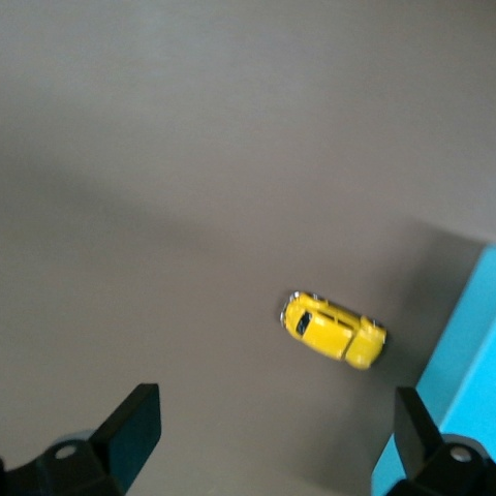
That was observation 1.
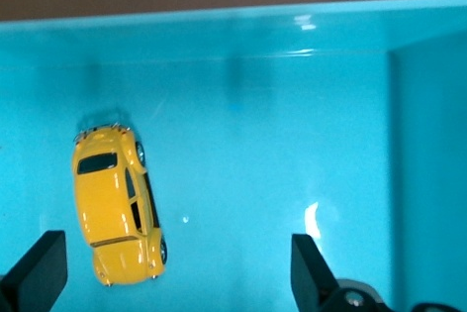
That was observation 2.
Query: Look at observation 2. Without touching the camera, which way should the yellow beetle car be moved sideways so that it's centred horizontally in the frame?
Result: Right
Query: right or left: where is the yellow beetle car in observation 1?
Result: Right
